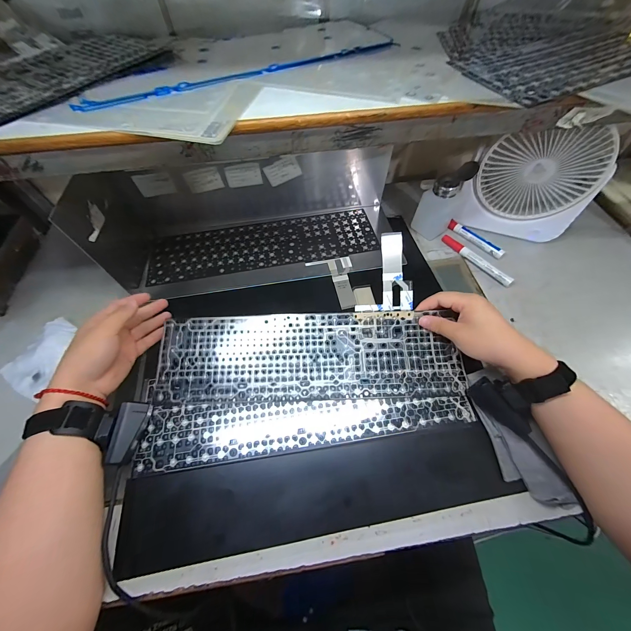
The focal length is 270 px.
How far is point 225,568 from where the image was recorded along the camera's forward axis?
0.910 feet

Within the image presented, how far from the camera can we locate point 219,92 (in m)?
0.29

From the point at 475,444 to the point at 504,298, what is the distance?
0.25 m

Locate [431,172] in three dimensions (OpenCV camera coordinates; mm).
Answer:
(276, -343, 640)

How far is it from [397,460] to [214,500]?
21.7cm

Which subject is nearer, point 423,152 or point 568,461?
point 568,461

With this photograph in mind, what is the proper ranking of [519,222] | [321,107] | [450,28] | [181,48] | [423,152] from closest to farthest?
[321,107] < [181,48] < [450,28] < [519,222] < [423,152]

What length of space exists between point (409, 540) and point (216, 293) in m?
0.43

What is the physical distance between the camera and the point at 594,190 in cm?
41.4

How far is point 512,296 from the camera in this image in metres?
0.45

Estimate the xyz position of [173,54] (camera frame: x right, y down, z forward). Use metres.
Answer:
(-0.179, -0.328, 0.337)

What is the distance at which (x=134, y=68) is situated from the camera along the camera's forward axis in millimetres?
312

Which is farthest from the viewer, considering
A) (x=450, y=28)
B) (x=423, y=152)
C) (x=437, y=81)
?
(x=423, y=152)

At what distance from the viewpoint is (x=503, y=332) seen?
0.32m

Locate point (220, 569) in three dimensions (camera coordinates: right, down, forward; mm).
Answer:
(-98, 263, 277)

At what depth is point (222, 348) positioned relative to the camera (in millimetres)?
382

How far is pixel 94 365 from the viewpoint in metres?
0.32

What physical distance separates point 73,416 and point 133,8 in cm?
54.2

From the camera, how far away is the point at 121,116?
0.26 metres

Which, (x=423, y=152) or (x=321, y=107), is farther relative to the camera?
(x=423, y=152)

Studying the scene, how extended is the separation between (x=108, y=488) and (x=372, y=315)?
37.9 cm

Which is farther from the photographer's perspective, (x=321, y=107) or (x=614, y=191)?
(x=614, y=191)

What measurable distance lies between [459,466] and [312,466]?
17.4 centimetres
